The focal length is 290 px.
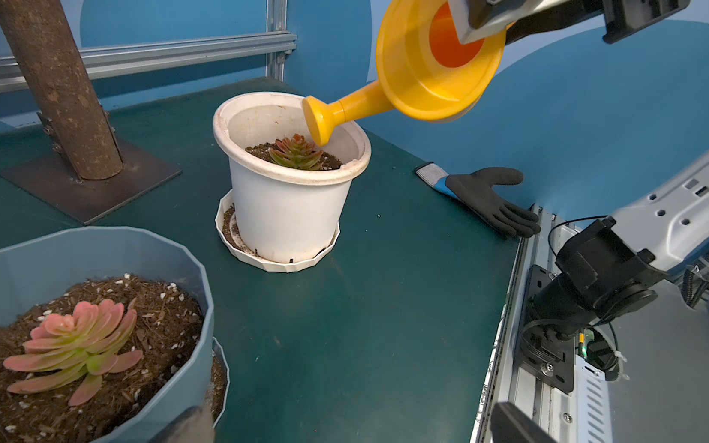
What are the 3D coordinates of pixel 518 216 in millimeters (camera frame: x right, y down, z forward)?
(305, -6, 540)

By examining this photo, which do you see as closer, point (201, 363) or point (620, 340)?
point (201, 363)

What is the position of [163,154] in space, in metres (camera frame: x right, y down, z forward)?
(-0.294, -0.094, 0.450)

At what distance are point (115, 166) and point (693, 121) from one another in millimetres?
862

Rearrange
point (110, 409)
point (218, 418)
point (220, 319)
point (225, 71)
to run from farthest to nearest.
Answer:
1. point (225, 71)
2. point (220, 319)
3. point (218, 418)
4. point (110, 409)

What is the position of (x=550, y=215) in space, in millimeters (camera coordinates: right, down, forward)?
(420, -10, 624)

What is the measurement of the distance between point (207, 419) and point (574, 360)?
0.442 m

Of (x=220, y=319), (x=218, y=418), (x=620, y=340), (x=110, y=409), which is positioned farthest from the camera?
(x=620, y=340)

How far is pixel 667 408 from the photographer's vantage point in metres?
0.355

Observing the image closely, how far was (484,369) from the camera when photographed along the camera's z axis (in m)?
0.330

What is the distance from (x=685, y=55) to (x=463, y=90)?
48.0 cm

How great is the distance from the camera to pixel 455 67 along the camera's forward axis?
22.6cm

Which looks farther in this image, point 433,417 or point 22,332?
point 433,417

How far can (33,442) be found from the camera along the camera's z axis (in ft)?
0.450

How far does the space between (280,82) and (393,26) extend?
590 mm

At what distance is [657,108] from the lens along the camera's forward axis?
487 millimetres

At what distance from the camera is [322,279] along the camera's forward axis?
0.361m

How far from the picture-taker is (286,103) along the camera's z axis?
365 millimetres

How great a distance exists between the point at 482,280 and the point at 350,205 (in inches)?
9.10

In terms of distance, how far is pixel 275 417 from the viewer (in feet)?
0.800

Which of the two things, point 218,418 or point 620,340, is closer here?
point 218,418

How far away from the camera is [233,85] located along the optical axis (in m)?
0.674

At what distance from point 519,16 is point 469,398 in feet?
1.038
